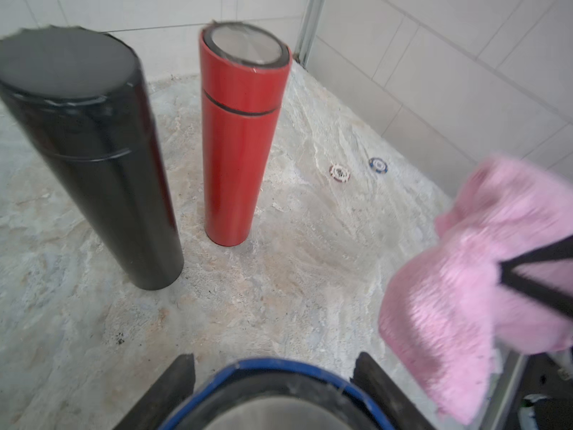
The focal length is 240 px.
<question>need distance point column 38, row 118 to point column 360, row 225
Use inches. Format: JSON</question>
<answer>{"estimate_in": 14.8}</answer>
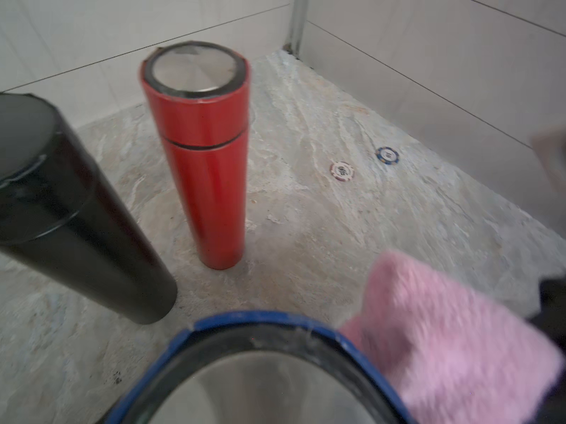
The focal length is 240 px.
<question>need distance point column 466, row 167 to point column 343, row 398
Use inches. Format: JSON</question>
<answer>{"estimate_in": 22.0}</answer>
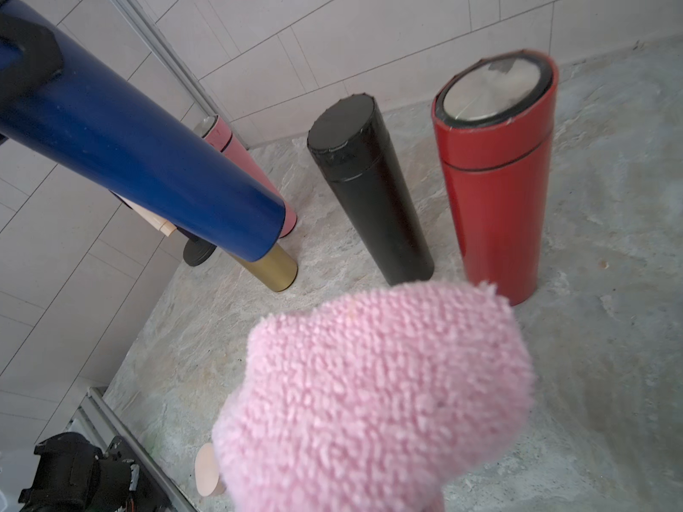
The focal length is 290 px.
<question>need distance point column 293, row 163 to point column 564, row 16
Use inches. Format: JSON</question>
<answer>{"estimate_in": 19.9}</answer>
